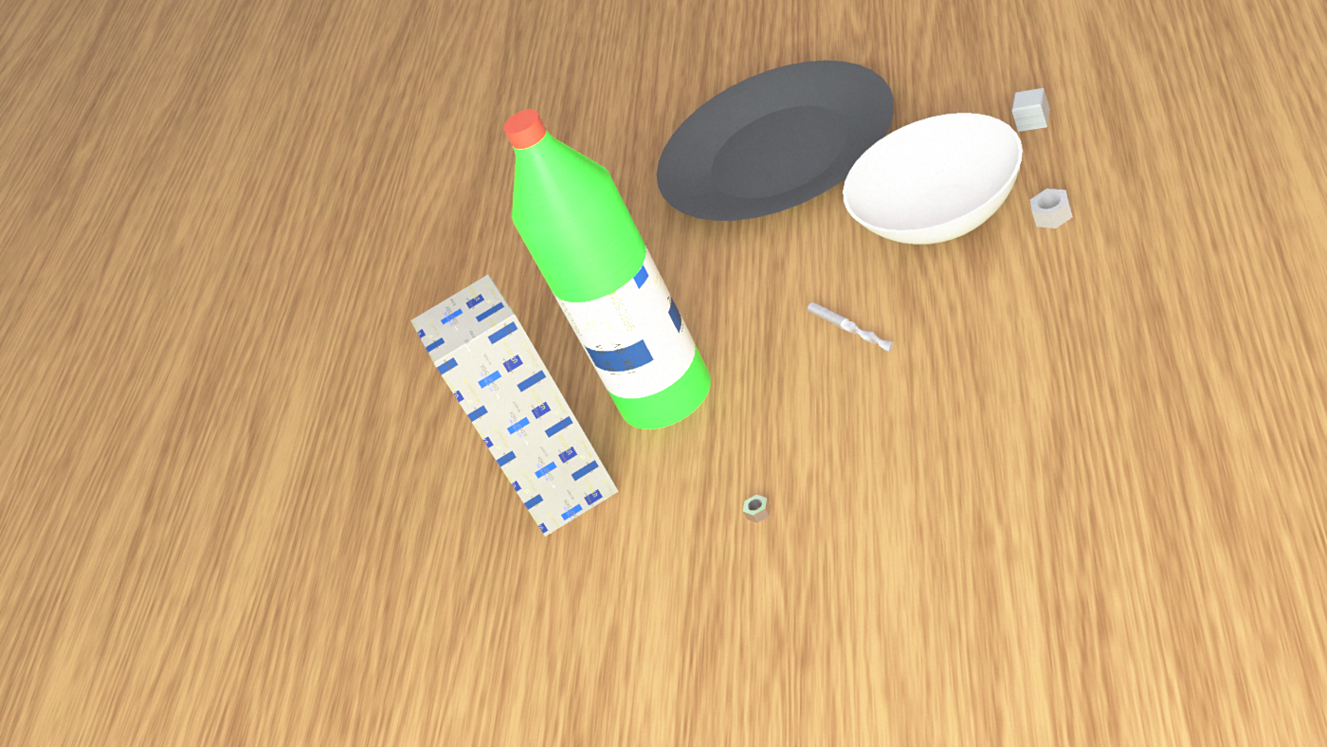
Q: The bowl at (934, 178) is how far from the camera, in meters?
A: The bowl at (934, 178) is at a depth of 1.61 m.
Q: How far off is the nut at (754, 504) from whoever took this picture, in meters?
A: From the viewpoint of this photo, the nut at (754, 504) is 1.39 m away.
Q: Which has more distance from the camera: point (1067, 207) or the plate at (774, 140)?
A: As for the plate at (774, 140) and point (1067, 207), the farther away is the plate at (774, 140).
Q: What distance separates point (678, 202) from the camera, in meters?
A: Measured from the camera, point (678, 202) is 1.71 m away.
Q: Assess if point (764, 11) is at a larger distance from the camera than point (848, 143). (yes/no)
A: yes
